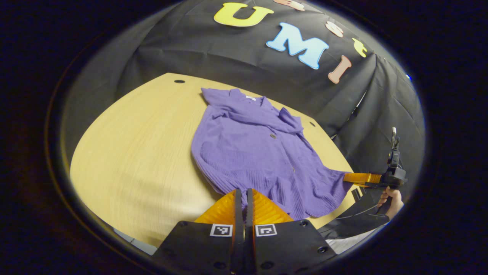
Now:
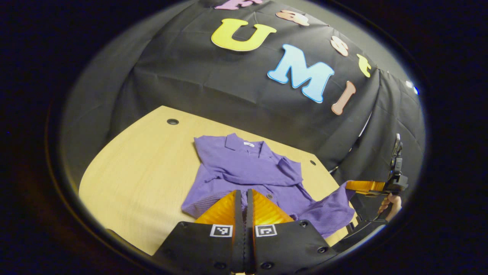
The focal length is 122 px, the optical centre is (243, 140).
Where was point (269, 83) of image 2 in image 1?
[268, 50]
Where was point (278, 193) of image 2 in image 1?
[281, 136]
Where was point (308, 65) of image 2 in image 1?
[303, 39]
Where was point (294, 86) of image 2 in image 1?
[291, 54]
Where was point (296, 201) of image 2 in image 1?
[299, 148]
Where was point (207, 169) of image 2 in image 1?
[214, 108]
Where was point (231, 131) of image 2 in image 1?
[234, 88]
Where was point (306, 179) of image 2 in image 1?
[306, 132]
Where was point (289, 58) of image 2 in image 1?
[286, 32]
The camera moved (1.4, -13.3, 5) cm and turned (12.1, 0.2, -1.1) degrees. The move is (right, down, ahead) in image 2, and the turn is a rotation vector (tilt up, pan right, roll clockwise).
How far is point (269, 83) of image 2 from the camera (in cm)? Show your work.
In image 1: (268, 50)
Lens distortion: too large to triangulate
Depth ≈ 59.3 cm
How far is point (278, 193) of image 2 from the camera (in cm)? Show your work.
In image 1: (281, 136)
Lens distortion: too large to triangulate
Depth ≈ 36.9 cm
